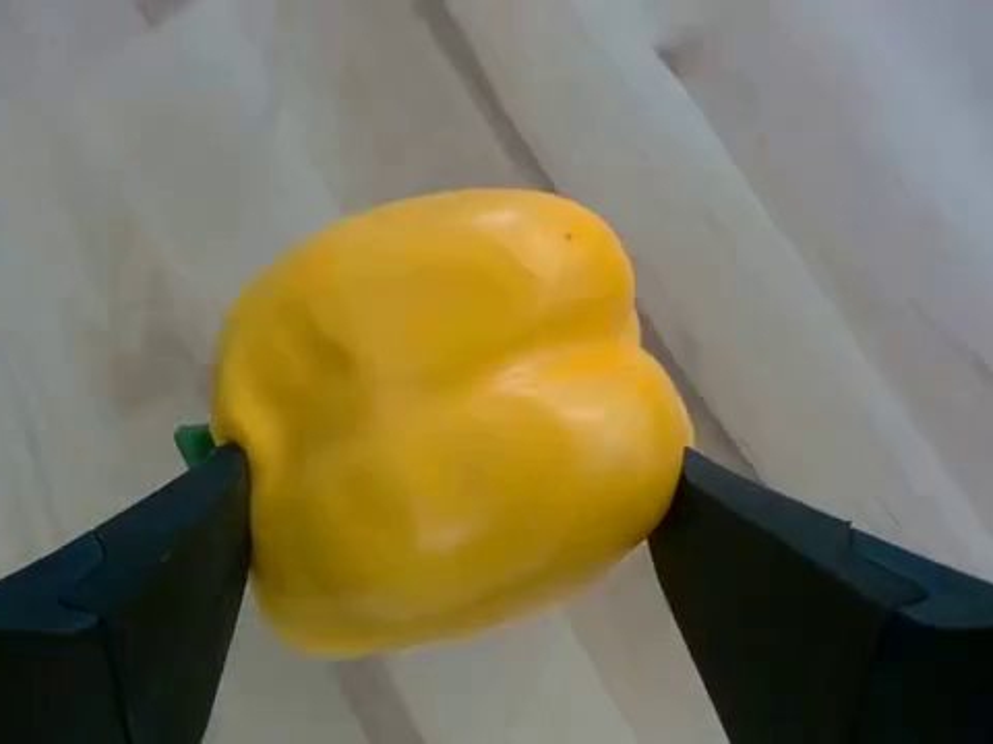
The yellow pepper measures 0.059 metres across.
